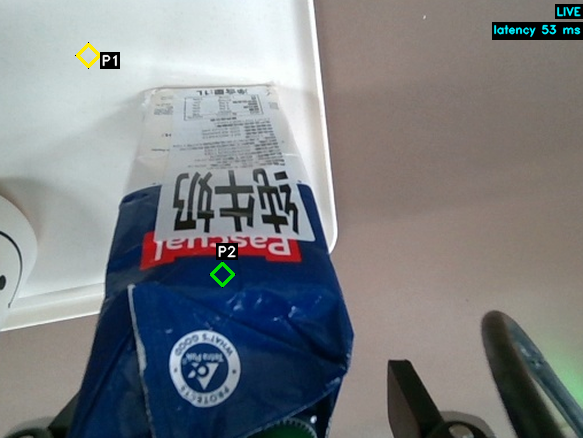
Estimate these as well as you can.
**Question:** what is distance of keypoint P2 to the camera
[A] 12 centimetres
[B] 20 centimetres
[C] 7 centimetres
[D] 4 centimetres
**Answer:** [A]

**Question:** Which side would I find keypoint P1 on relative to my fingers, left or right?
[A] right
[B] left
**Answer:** [B]

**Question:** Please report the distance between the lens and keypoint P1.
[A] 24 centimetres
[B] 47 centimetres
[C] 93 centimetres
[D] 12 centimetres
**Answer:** [A]

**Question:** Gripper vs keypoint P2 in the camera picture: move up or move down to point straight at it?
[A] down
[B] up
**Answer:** [B]

